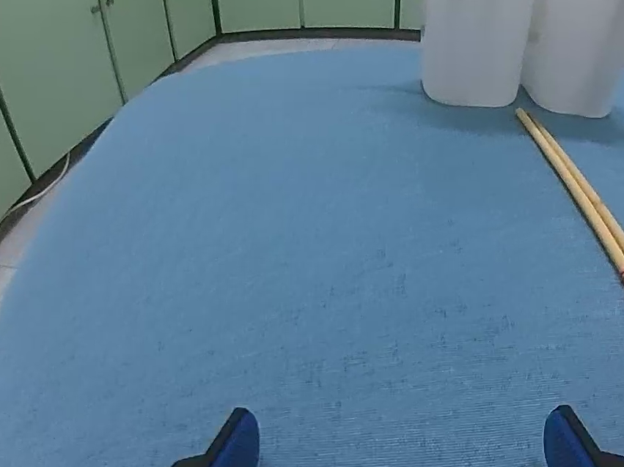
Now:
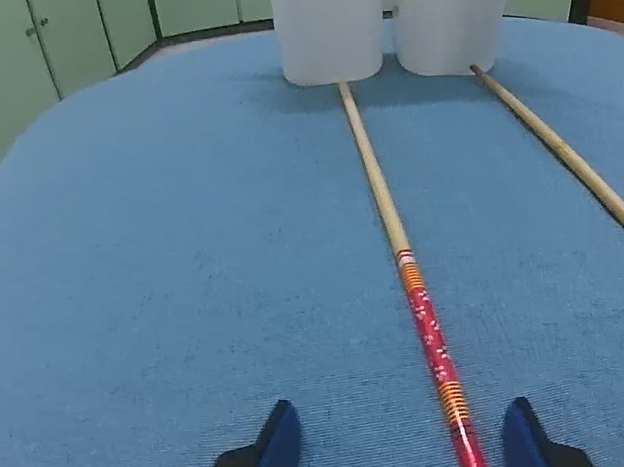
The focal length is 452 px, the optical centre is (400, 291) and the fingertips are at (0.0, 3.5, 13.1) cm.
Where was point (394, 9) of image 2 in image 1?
[533, 46]
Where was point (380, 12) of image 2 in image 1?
[523, 47]
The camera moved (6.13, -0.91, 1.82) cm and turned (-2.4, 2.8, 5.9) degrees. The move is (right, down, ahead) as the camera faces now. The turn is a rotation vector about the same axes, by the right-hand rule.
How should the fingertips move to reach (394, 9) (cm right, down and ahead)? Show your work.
In image 1: (533, 46)
Lens distortion: too large to triangulate
Depth: about 23.5 cm
Right of the camera: about -0.3 cm
Down from the camera: about -17.1 cm
Offset = (right, down, depth) - fingertips = (-0.3, -17.1, 23.5) - (0.0, 3.5, 13.1) = (-0.3, -20.6, 10.4) cm
Between the fingers? no
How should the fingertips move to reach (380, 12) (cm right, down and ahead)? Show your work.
In image 1: (523, 47)
Lens distortion: too large to triangulate
Depth: about 23.1 cm
Right of the camera: about -1.2 cm
Down from the camera: about -16.6 cm
Offset = (right, down, depth) - fingertips = (-1.2, -16.6, 23.1) - (0.0, 3.5, 13.1) = (-1.2, -20.1, 10.0) cm
Between the fingers? no
